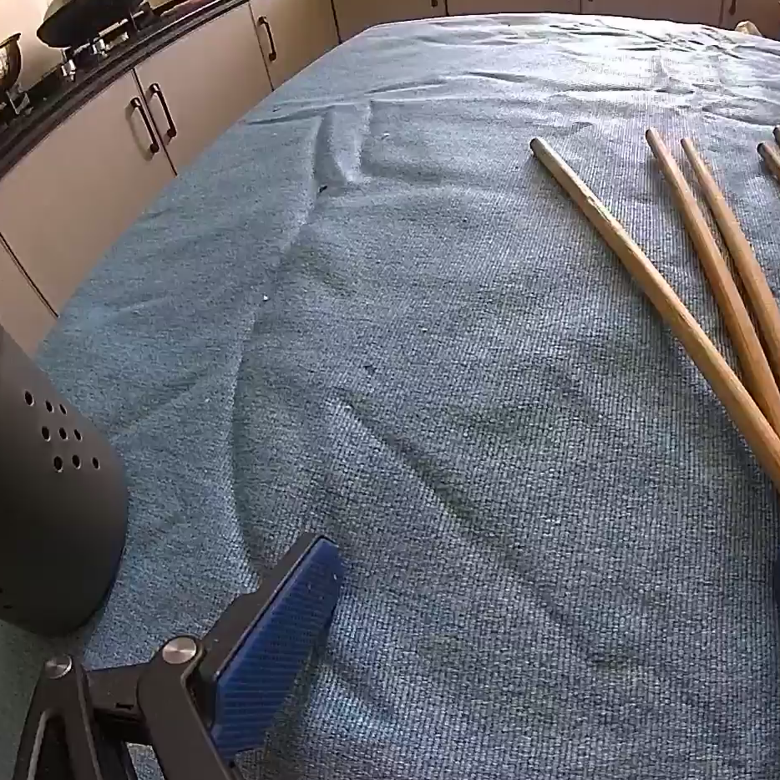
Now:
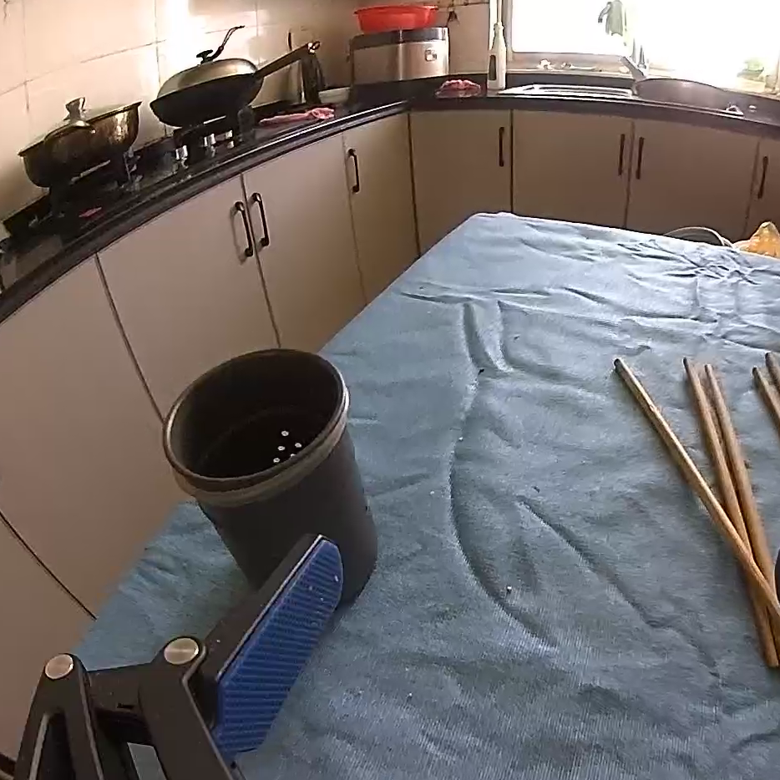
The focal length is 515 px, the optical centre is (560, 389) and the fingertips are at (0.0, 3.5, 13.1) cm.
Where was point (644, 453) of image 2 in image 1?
[580, 278]
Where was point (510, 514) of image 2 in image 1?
[314, 425]
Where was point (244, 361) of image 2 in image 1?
out of view
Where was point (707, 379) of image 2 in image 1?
[687, 159]
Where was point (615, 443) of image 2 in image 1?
[524, 265]
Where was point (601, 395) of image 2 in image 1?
[507, 192]
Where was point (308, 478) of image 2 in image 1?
out of view
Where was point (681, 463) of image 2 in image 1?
[651, 291]
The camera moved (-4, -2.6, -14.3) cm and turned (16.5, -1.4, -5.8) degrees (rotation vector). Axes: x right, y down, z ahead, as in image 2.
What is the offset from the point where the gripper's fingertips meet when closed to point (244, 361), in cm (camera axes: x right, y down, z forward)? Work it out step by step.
In image 1: out of view, so can't triangulate
Depth ≈ 19.8 cm
Right of the camera ≈ -14.1 cm
Down from the camera ≈ -1.3 cm
Offset = (right, down, depth) - fingertips = (-14.1, -1.3, 19.8) - (0.0, 3.5, 13.1) = (-14.1, -4.8, 6.7) cm
Between the fingers? no
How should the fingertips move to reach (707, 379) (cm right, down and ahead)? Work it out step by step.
In image 1: (687, 159)
Lens distortion: too large to triangulate
Depth ≈ 36.9 cm
Right of the camera ≈ 10.8 cm
Down from the camera ≈ -0.7 cm
Offset = (right, down, depth) - fingertips = (10.8, -0.7, 36.9) - (0.0, 3.5, 13.1) = (10.8, -4.2, 23.8) cm
Between the fingers? no
